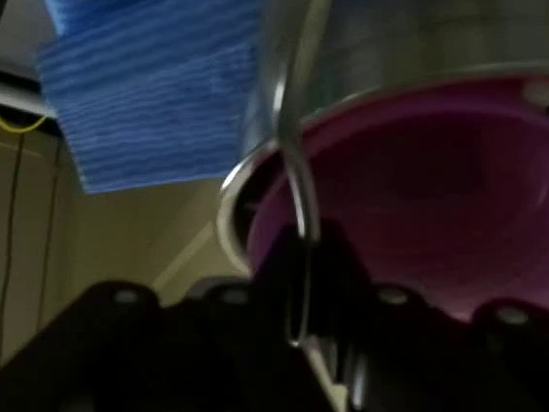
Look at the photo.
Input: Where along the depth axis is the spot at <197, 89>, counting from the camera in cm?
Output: 34.4 centimeters
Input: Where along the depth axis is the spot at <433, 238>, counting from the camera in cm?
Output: 28.6 centimeters
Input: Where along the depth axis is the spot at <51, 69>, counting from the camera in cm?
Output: 30.3 centimeters
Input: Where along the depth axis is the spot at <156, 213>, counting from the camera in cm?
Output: 155.8 centimeters
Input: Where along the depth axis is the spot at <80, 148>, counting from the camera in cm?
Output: 34.9 centimeters
